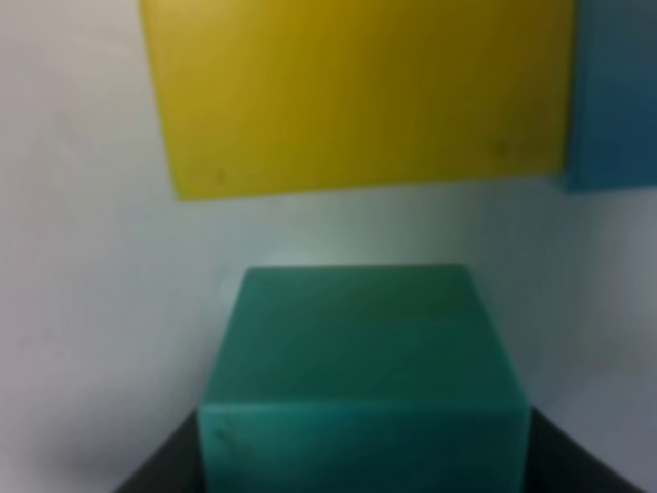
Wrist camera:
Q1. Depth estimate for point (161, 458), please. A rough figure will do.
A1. 4 inches

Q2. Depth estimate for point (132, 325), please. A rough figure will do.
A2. 5 inches

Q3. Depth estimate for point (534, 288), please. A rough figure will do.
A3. 4 inches

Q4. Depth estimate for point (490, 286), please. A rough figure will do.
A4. 4 inches

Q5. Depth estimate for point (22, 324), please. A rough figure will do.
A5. 5 inches

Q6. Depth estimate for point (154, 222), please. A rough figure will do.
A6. 4 inches

